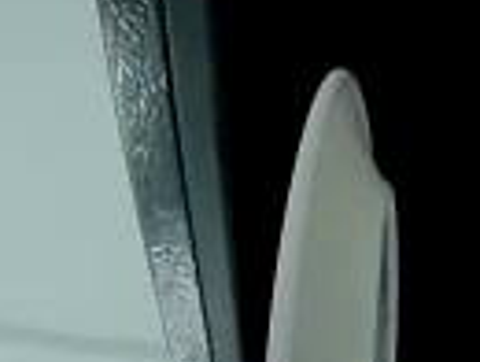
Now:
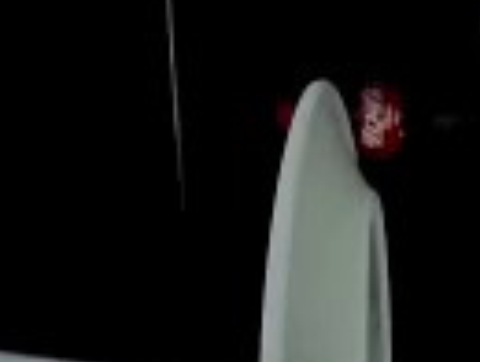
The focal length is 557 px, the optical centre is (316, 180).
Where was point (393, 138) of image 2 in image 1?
out of view
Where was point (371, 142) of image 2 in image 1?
out of view
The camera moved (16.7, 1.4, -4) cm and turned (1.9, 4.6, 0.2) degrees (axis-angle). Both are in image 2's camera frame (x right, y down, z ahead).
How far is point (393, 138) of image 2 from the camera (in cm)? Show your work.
Match in image 1: out of view, so can't triangulate
Depth ≈ 39.5 cm
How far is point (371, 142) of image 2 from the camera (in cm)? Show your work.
Match in image 1: out of view, so can't triangulate
Depth ≈ 39.6 cm
